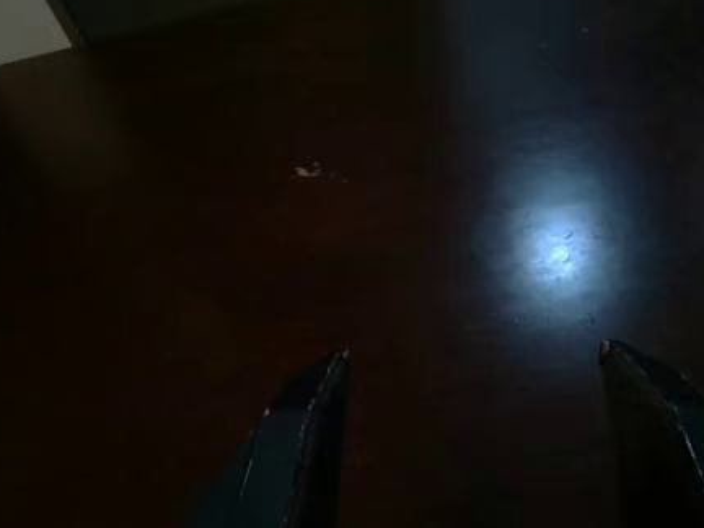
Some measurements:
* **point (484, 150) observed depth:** 324 mm
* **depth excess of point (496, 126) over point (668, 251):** 91 mm
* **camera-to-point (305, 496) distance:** 76 mm
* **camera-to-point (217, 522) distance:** 73 mm
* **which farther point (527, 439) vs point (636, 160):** Point (636, 160)
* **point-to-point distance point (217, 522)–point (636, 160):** 272 mm
